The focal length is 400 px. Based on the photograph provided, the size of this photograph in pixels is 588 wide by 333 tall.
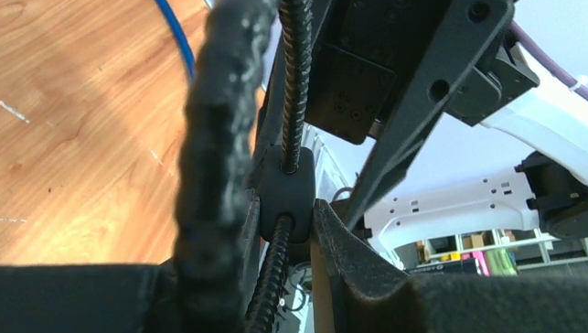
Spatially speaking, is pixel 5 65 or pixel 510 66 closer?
pixel 510 66

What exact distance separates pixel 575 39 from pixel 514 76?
489mm

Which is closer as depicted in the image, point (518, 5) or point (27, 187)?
point (27, 187)

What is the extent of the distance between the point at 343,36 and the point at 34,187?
284mm

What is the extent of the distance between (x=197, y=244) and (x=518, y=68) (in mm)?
289

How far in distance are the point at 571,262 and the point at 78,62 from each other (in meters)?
4.71

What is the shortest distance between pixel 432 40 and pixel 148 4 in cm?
45.1

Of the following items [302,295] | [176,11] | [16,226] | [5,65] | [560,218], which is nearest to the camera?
[16,226]

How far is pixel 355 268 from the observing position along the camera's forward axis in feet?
0.26

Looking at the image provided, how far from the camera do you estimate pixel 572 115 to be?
1.050ft

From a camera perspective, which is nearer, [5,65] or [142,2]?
[5,65]

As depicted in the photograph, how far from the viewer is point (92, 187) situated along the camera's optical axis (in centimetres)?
36.3

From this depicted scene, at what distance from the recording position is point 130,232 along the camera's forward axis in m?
0.39

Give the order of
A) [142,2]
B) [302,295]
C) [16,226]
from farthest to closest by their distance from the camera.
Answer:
[302,295], [142,2], [16,226]

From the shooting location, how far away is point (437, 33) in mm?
156

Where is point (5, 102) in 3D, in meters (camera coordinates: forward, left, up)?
(0.315, 0.237, 0.052)

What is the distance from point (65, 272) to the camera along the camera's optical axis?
1.34 inches

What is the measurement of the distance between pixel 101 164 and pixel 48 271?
0.38 meters

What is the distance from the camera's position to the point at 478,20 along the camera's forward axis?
0.502ft

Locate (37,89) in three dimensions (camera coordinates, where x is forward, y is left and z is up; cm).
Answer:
(34.2, 22.8, 6.9)

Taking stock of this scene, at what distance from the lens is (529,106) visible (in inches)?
12.20

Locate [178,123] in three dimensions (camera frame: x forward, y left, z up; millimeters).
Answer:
(487, 144, 53)

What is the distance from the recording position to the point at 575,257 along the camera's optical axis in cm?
391.1
